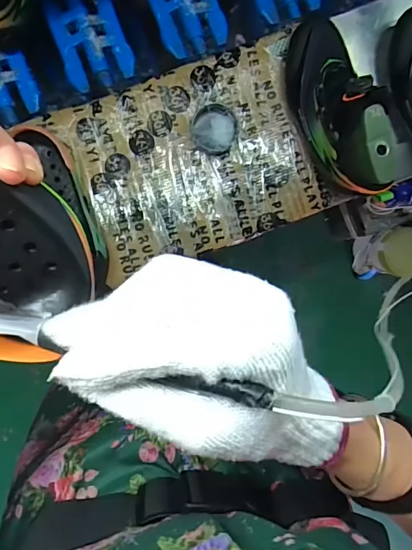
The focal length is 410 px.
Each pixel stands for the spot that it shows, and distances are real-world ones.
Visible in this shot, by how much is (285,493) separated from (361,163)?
14.18 inches

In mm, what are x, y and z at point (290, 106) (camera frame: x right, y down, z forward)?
(113, -225, 551)

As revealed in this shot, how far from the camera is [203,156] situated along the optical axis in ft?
1.831

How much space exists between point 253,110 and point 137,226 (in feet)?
0.730

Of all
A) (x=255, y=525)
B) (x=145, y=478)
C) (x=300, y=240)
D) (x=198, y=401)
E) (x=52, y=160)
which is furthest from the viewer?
(x=300, y=240)

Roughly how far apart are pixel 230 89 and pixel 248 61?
0.044 metres

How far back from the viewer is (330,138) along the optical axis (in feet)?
1.669

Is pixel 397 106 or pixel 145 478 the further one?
pixel 397 106

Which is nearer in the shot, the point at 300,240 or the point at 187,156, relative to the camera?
the point at 187,156

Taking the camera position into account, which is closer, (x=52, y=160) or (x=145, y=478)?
(x=145, y=478)

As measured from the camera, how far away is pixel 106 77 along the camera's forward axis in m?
0.571

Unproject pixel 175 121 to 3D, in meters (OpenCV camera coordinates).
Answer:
(-0.040, -0.204, 0.549)

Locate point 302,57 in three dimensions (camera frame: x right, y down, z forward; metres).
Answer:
(0.121, -0.273, 0.519)

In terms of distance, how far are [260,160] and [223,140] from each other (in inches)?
2.25

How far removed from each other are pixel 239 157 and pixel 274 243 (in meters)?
0.652

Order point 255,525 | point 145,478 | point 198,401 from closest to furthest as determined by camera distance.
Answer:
point 198,401 → point 255,525 → point 145,478

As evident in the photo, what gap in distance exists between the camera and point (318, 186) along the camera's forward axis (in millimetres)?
575

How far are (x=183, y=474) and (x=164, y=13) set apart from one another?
0.573m

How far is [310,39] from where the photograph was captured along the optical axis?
0.512 meters

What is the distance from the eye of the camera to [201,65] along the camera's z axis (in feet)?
1.800

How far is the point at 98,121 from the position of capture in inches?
21.44

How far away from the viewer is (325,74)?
50.6cm

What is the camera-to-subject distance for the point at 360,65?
0.554 m
